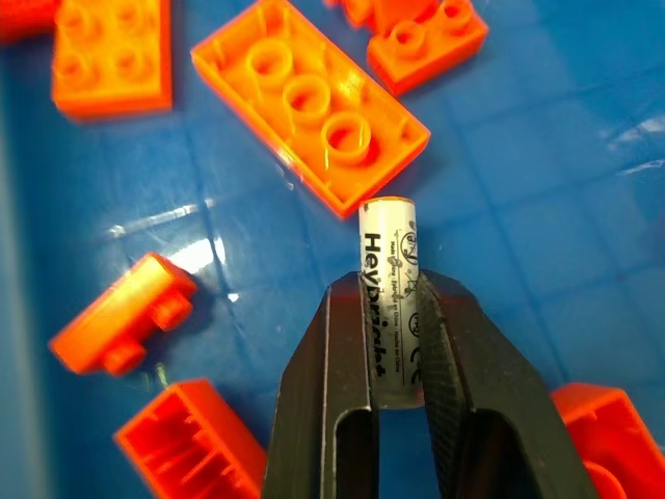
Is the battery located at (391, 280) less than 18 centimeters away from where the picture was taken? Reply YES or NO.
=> YES.
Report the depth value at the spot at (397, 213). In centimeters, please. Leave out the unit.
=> 9.7
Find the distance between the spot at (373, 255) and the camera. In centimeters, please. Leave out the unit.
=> 9.7
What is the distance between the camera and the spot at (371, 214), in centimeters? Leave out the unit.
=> 9.9
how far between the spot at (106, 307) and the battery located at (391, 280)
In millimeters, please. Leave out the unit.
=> 67
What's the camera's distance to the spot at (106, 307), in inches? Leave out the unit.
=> 3.8
